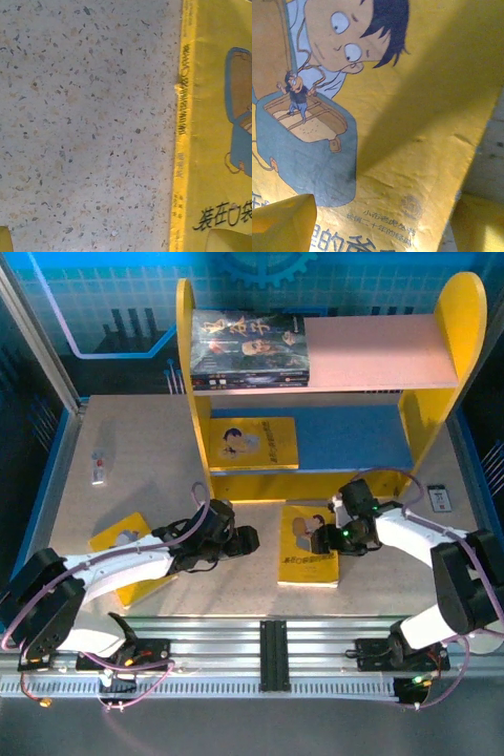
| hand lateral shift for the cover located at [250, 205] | Right by 105 mm. |
